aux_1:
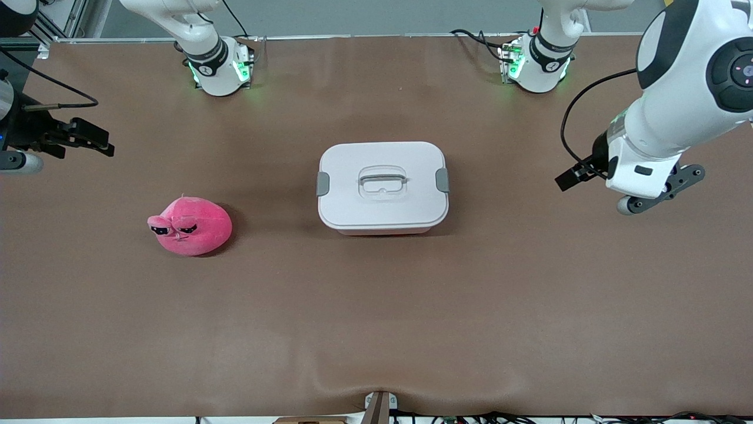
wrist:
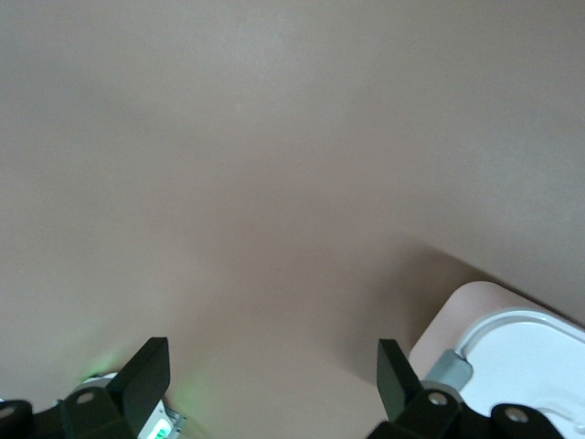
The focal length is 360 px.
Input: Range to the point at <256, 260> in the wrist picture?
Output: 57.0cm
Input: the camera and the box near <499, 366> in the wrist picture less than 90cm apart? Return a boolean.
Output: True
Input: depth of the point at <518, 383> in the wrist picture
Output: 39.1cm
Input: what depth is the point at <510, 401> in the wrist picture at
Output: 39.9cm
